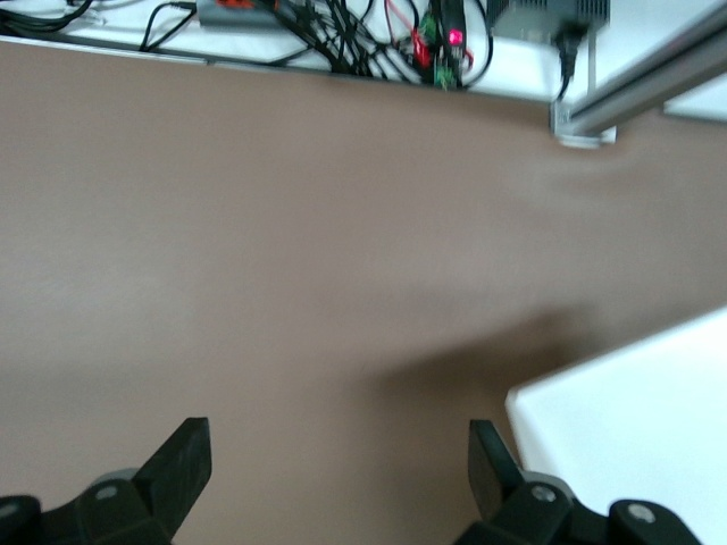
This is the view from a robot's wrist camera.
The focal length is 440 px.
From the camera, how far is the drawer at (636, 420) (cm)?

around 31.7 cm

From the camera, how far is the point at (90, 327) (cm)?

around 39.6 cm

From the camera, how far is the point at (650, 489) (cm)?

around 29.6 cm

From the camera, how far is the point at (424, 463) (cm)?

around 45.5 cm

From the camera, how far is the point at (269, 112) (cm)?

around 43.8 cm

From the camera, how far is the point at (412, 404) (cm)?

around 45.5 cm

